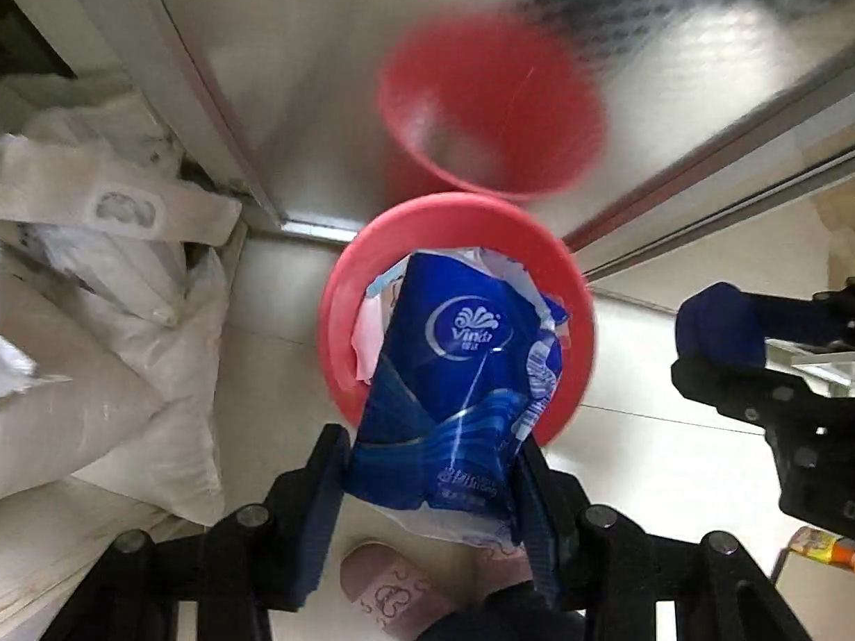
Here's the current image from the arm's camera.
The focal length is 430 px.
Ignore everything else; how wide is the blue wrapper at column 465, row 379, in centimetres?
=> Around 4.2cm
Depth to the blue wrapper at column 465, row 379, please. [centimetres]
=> Around 9.6cm
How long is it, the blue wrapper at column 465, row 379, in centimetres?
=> Around 7.4cm
